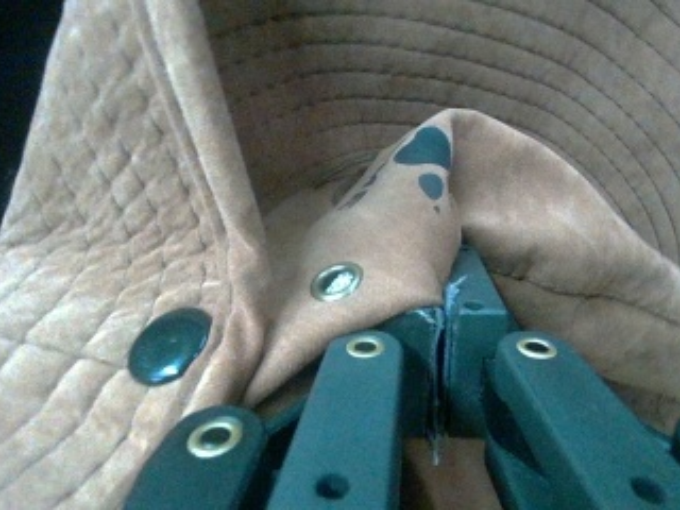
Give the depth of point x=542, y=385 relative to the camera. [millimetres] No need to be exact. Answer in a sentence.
It's about 62 mm away.
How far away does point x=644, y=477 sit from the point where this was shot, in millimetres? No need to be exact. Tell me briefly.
46 mm.
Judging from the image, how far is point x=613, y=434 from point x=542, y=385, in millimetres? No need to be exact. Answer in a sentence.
I'd say 11 mm.
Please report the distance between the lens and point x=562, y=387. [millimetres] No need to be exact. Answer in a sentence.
The camera is 62 mm from point x=562, y=387.
